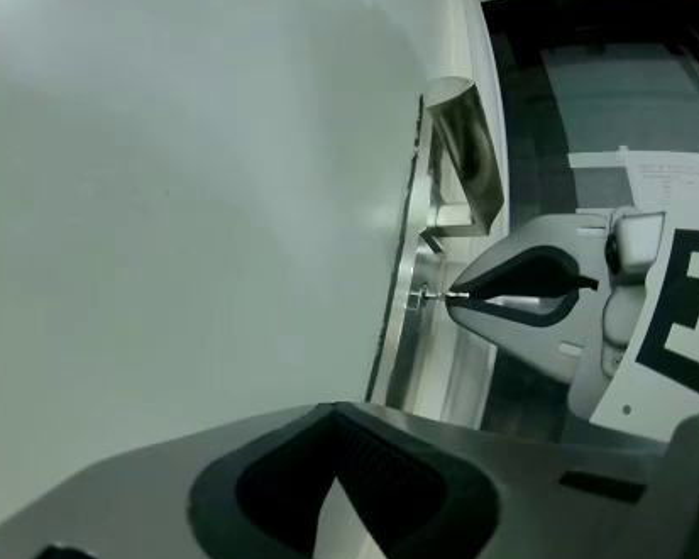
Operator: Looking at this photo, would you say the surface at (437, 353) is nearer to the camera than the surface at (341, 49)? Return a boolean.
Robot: false
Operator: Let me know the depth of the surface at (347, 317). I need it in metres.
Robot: 0.149 m
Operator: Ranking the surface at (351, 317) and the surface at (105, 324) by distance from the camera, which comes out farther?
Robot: the surface at (351, 317)
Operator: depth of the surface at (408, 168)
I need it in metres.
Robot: 0.203 m
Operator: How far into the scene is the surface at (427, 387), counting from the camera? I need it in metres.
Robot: 0.224 m
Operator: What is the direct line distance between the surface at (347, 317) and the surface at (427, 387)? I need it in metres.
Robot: 0.131 m
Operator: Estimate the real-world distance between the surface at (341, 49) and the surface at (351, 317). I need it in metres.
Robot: 0.171 m
